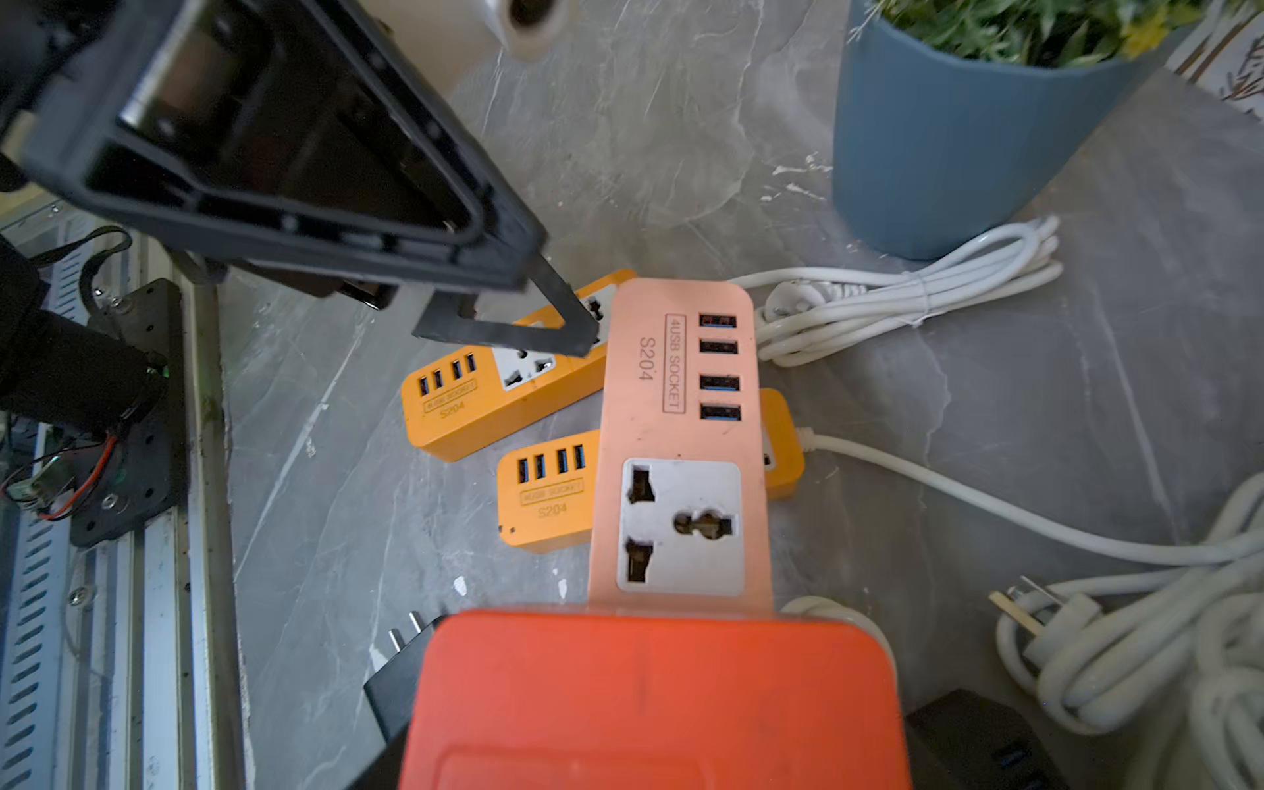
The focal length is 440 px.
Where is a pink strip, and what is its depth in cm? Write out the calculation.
Position in the image: (677, 411)
Endpoints: (600, 443), (762, 448)
Apparent size = sqrt((762 - 600)^2 + (448 - 443)^2) = 162 px
Actual size ≈ 4.0 cm
Distance from the camera = focal length * actual size / apparent size = 440 * 4.0 / 162 = 10.9 cm
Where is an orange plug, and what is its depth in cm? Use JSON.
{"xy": [556, 497], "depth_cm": 22.8}
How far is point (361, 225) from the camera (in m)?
0.083
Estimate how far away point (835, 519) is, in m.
0.236
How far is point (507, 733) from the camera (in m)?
0.055
